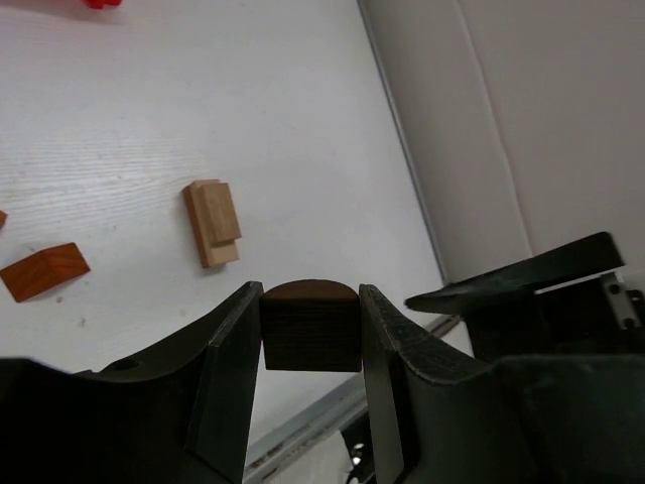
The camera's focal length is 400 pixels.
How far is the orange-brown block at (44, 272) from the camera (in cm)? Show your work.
Real size ≈ 2.9 cm
Endpoints: (36, 253), (51, 287)
Size in pixels = √((51 − 36)² + (287 − 253)²) = 37 px
Depth = focal length × real size / size in pixels = 400 × 2.9 / 37 = 31.4 cm
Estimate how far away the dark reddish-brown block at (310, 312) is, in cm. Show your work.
Real size ≈ 3.2 cm
Endpoints: (310, 280), (310, 370)
Size in pixels = 370 − 280 = 90 px
Depth = focal length × real size / size in pixels = 400 × 3.2 / 90 = 14.2 cm
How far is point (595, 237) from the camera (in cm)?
22.3
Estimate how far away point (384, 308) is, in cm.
11.3
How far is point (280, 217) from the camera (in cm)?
50.4
